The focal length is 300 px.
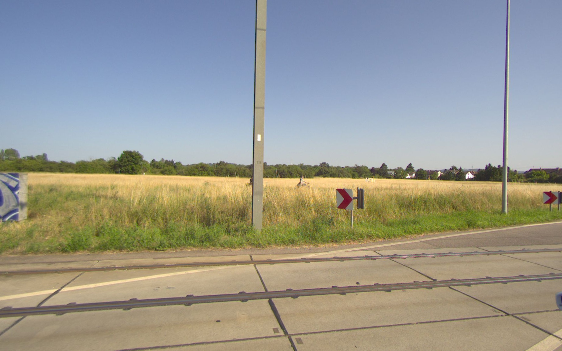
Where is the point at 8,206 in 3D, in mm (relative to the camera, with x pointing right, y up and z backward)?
(-6509, -714, -7135)

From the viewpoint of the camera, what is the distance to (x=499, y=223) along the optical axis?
31.0 feet

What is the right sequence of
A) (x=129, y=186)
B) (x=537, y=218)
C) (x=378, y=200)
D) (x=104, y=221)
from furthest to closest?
(x=129, y=186) > (x=537, y=218) > (x=378, y=200) > (x=104, y=221)

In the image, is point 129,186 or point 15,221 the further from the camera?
point 129,186

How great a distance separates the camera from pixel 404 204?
36.3 feet

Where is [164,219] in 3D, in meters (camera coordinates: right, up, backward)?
(-2.98, -1.08, -7.63)

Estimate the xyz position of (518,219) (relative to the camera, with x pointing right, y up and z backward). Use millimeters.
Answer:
(8008, -1418, -10163)

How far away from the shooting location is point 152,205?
7.78m

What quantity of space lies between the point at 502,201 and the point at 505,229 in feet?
12.0

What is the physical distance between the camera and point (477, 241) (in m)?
7.15

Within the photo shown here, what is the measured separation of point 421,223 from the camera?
8404 mm

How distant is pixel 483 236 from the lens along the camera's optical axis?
7549mm

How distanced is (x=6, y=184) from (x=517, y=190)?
20222mm

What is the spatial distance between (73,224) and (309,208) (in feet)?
19.5

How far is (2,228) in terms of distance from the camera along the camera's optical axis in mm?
6285

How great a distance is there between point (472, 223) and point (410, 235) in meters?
3.16

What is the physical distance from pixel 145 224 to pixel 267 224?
2967 mm

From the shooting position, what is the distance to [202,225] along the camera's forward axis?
7.65m

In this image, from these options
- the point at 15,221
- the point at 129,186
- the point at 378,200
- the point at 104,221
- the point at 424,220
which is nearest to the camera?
the point at 104,221

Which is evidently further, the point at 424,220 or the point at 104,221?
the point at 424,220

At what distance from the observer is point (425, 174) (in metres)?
12.1

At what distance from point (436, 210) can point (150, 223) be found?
9596mm

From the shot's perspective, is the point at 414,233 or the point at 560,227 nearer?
the point at 414,233
